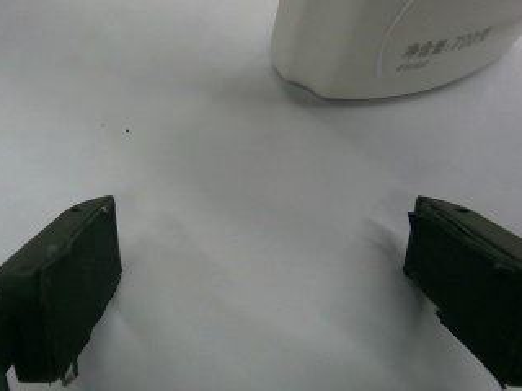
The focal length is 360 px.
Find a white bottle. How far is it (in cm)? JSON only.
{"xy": [393, 43], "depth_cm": 10.3}
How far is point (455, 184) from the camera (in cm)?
11.4
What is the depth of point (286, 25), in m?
0.115
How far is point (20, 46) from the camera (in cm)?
14.4
